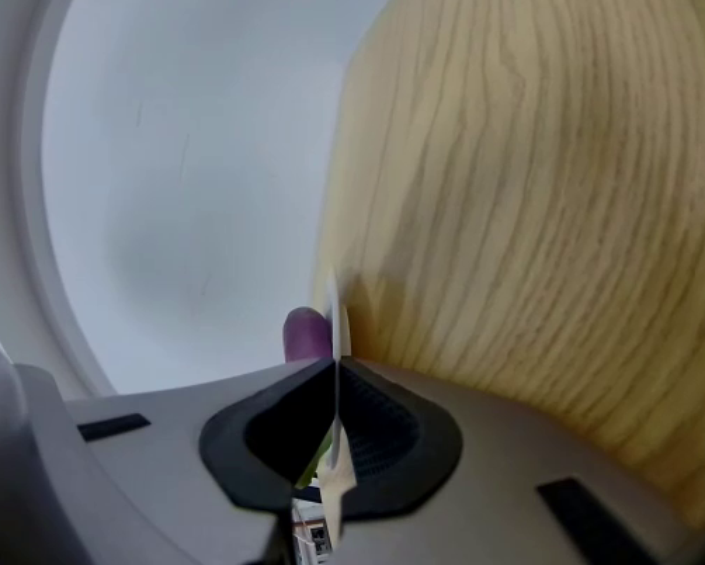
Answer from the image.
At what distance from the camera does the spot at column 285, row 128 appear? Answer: I'd estimate 10.0 in.
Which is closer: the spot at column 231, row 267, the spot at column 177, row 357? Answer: The spot at column 231, row 267.
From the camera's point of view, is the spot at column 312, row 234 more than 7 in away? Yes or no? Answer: yes
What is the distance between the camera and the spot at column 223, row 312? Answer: Close to 15.2 in.
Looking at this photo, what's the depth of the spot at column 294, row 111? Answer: Somewhere near 9.6 in.
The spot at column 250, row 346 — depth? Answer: 17.6 in, roughly.
